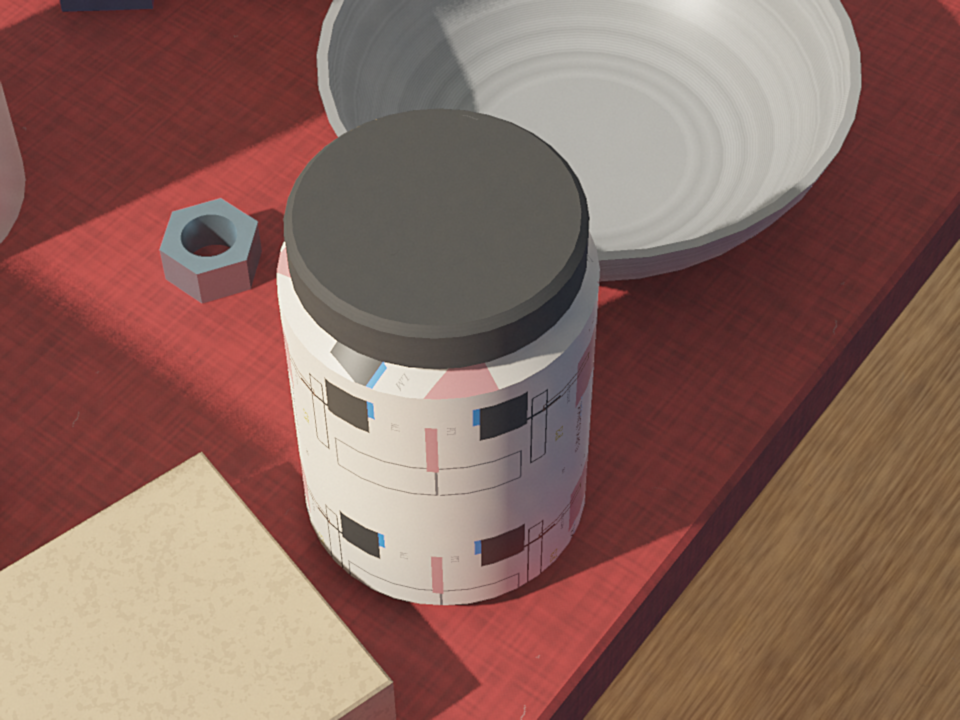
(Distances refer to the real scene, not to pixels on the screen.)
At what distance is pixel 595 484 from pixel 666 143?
126 mm

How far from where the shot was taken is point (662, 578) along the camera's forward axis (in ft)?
1.709

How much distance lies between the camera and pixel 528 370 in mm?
439

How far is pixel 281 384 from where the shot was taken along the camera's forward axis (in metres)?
0.557

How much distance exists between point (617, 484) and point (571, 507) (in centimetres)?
3.4

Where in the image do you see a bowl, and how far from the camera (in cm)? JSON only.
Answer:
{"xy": [623, 102], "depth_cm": 61.8}

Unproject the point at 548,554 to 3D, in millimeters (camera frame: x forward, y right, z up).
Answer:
(508, 18, -50)

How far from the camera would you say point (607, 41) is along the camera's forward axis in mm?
631

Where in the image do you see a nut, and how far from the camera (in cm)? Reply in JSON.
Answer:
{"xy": [207, 232], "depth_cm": 58.4}

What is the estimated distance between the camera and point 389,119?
460mm

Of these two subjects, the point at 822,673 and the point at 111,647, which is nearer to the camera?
the point at 111,647

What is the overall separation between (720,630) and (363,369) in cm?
97.5

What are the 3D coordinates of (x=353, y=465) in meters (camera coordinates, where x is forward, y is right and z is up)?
(0.467, -0.030, -0.025)

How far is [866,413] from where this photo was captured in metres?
1.488

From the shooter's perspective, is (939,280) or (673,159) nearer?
(673,159)

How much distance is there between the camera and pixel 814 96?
0.588 m

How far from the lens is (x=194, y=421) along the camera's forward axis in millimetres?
549

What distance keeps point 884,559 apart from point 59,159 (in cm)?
92.5
